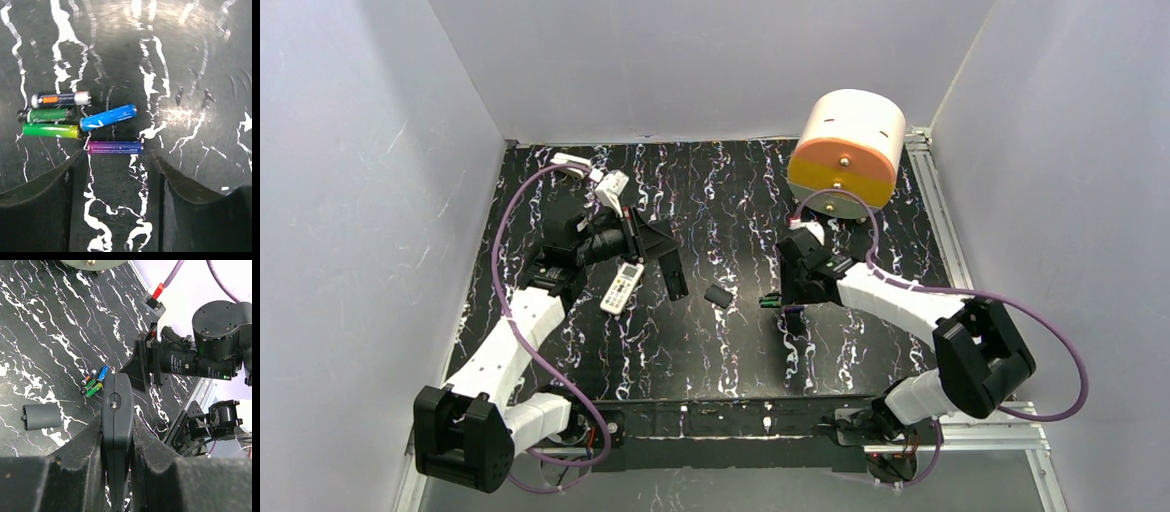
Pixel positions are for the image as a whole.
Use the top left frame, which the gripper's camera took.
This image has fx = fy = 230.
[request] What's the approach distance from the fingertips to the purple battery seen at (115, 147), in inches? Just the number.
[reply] 0.8
